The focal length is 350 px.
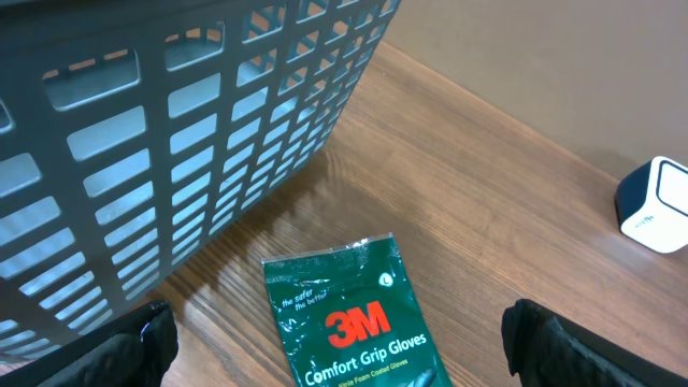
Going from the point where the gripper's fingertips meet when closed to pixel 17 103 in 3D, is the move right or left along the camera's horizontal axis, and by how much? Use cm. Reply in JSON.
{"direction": "left", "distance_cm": 9.2}

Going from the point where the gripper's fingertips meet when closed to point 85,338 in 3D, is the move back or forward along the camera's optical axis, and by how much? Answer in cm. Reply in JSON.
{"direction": "back", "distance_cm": 2.5}

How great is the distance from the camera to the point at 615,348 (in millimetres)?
66

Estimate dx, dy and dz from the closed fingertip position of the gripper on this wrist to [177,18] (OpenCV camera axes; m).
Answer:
(-0.058, -0.095, 0.026)

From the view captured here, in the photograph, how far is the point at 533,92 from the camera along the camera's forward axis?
628mm

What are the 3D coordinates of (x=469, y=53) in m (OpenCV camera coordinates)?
(0.226, -0.259, 0.637)

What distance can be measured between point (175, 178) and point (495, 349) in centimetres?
33.7

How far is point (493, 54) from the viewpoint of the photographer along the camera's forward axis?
0.618 metres

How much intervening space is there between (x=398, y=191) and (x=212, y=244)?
23.1 centimetres

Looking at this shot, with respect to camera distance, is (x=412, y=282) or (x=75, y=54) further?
(x=412, y=282)

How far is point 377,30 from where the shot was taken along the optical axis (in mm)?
280

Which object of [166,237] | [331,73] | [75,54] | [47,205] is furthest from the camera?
[331,73]

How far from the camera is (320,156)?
44.4 cm

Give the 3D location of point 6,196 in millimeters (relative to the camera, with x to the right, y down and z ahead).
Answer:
(-112, 1, 115)

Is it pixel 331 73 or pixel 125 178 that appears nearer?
pixel 125 178

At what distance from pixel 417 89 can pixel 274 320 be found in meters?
0.470

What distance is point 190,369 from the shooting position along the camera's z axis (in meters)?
0.265

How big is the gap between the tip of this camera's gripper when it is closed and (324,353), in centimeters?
22.1

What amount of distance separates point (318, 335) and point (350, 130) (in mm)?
288

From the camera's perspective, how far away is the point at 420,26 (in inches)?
25.45

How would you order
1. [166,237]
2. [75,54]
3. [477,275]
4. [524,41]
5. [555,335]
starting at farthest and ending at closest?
1. [524,41]
2. [477,275]
3. [166,237]
4. [75,54]
5. [555,335]

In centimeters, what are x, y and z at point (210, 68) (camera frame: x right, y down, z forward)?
(-6.0, -5.5, 15.2)

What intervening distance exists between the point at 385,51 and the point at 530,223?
407mm

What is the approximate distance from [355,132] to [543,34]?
36.3 centimetres

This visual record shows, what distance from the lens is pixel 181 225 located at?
242 millimetres

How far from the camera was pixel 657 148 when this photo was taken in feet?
1.938

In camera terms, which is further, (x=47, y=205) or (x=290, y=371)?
(x=290, y=371)
